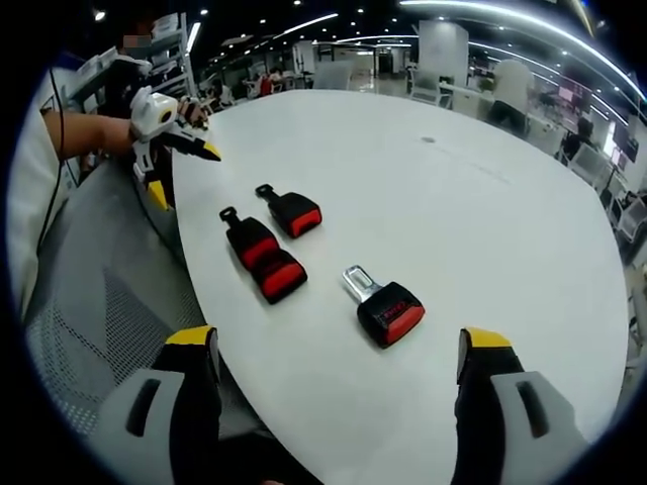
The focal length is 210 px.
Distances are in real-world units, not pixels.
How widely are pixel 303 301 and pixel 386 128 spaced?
592mm

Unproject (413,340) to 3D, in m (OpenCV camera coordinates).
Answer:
(0.085, 0.096, 0.187)

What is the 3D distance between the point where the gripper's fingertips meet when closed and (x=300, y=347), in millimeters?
84

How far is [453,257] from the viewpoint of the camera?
25.8cm

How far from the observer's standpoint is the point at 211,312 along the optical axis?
8.64 inches

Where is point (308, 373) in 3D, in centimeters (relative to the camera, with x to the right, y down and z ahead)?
(-1.9, 12.0, 17.2)

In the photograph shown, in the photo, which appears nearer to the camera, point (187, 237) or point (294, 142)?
point (187, 237)

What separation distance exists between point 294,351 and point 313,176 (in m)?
0.334

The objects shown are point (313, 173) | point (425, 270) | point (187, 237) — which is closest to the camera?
point (425, 270)

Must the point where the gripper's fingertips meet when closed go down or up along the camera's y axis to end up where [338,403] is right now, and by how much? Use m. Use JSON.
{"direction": "down", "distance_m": 0.079}

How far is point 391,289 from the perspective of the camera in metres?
0.204

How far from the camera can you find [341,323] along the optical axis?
0.208 m

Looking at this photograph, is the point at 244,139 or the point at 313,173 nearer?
the point at 313,173

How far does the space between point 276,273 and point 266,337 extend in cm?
7.0

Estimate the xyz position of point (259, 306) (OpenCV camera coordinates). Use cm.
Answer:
(-7.9, 7.1, 22.5)

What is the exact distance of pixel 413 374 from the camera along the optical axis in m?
0.162

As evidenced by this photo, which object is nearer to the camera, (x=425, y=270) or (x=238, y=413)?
(x=238, y=413)

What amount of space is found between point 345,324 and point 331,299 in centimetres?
3.4

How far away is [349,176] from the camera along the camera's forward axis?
1.357ft

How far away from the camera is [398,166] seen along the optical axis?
0.439 meters

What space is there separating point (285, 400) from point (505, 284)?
0.985 ft

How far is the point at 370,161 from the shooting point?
0.455 meters

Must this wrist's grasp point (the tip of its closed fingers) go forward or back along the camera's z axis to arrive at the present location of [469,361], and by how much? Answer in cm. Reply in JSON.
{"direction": "back", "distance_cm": 5.8}

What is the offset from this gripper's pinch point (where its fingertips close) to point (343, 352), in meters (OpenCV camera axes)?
(0.009, 0.042, 0.061)

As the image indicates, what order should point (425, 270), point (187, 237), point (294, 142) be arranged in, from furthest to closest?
point (294, 142) → point (187, 237) → point (425, 270)

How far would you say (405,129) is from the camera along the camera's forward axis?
587 millimetres
